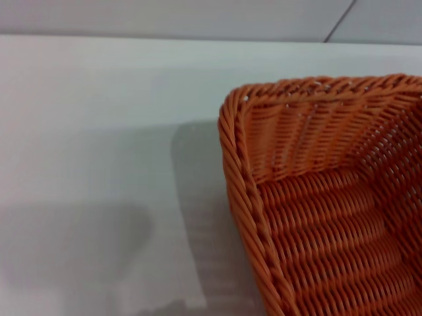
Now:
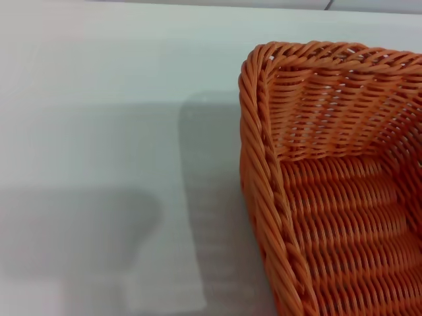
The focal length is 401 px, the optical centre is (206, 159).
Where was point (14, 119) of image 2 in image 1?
[37, 145]
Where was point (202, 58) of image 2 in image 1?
[208, 88]
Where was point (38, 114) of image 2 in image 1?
[59, 141]
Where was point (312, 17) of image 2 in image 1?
[311, 49]
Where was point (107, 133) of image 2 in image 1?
[121, 158]
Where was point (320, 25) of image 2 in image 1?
[318, 56]
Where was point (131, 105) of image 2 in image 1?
[143, 131]
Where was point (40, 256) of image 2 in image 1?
[60, 271]
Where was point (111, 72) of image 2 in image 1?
[125, 101]
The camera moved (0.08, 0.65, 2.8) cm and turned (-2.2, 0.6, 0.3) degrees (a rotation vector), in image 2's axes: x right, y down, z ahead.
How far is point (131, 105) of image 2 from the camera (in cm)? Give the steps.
Match in image 1: (143, 131)
Lens distortion: small
With the camera's turn undone = (143, 131) rotated by (2.2, -0.6, -0.3) degrees = (138, 116)
Parallax in y = 116 - 105 = 11 px
Pixels from centre = 116 - 159 = -43 px
Depth = (focal length * move down - pixels from centre * move ahead) / parallax = (401 * 0.65 - (-43) * 2.8) / 11 = (260.65 - (-120.4)) / 11 = 381.05 / 11 = 34.6 cm
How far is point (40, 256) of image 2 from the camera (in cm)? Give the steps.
Match in image 1: (60, 271)
Lens distortion: small
With the camera's turn undone = (60, 271) rotated by (2.2, -0.6, -0.3) degrees = (57, 256)
Parallax in x = 57 - 40 = 17 px
Pixels from centre = 57 - 206 = -149 px
Depth = (focal length * move right - pixels from centre * move ahead) / parallax = (401 * 0.08 - (-149) * 2.8) / 17 = (32.08 - (-417.2)) / 17 = 449.28 / 17 = 26.4 cm
